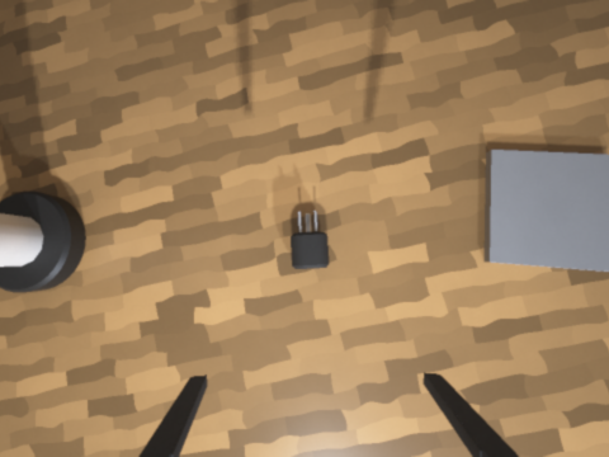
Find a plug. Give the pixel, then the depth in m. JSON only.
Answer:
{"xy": [308, 246], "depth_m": 0.229}

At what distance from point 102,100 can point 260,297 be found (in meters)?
0.24

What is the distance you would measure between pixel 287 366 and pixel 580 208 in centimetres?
26.2

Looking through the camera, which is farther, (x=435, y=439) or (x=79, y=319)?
(x=79, y=319)

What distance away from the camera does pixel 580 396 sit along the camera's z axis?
0.773ft

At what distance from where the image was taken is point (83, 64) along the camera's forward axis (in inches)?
11.13

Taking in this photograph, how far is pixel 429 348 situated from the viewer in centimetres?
24.3

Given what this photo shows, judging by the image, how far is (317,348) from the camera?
9.69 inches

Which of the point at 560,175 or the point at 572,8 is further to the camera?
the point at 572,8

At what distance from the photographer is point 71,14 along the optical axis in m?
0.29

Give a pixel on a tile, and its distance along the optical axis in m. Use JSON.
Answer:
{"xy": [551, 210], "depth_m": 0.243}

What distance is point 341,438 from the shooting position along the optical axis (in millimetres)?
238

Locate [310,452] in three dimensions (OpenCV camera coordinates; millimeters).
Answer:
(3, 179, 238)

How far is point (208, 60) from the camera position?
27.8 cm

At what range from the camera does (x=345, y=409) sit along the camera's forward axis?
240 millimetres

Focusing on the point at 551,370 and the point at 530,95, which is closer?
the point at 551,370

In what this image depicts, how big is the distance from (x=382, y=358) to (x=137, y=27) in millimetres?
382

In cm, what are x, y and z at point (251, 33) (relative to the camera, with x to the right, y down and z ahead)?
(-5.1, -18.4, 27.9)

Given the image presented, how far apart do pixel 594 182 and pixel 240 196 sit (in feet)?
0.93
